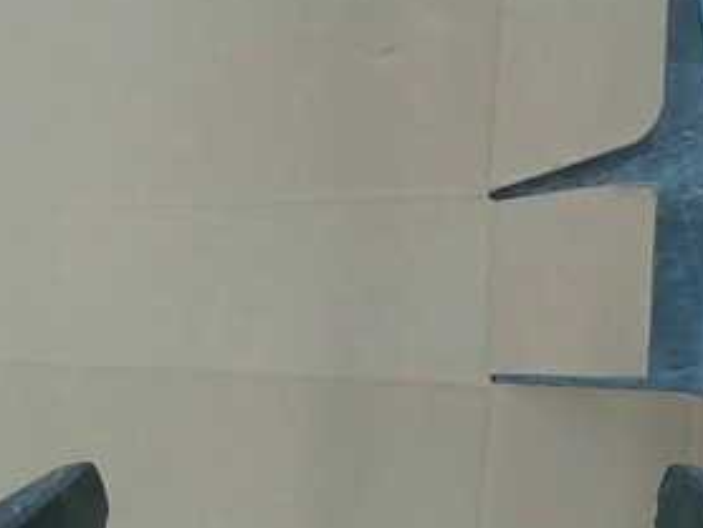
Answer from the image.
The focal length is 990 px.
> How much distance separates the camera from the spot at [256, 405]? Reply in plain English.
Approximately 0.336 m.
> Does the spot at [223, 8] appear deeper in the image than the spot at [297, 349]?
Yes.
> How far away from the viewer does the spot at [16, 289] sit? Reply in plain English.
The depth is 0.392 m.
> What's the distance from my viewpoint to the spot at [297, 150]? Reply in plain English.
About 0.364 m from the camera.
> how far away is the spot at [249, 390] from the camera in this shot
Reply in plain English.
Roughly 0.338 m.
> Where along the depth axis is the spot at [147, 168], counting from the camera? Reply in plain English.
It's about 0.388 m away.
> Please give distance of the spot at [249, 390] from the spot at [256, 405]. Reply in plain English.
About 0.006 m.
